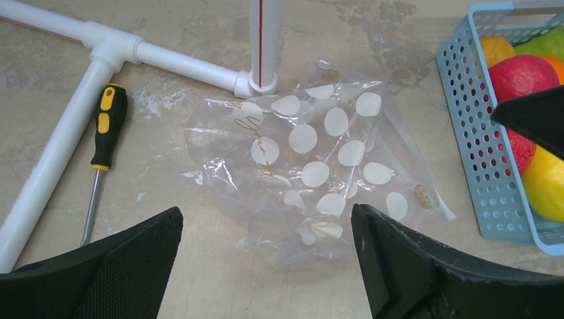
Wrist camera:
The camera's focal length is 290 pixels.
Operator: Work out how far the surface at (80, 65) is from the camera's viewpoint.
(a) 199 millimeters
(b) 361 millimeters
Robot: (b) 361 millimeters
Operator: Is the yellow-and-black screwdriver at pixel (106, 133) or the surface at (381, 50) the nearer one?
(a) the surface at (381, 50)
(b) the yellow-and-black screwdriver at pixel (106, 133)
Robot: (b) the yellow-and-black screwdriver at pixel (106, 133)
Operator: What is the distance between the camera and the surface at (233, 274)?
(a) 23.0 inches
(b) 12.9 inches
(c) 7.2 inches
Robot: (b) 12.9 inches
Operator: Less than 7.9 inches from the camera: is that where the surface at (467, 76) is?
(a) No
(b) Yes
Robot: (a) No
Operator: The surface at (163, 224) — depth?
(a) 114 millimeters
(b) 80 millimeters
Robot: (a) 114 millimeters
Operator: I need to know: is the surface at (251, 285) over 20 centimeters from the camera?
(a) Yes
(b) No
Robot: (a) Yes
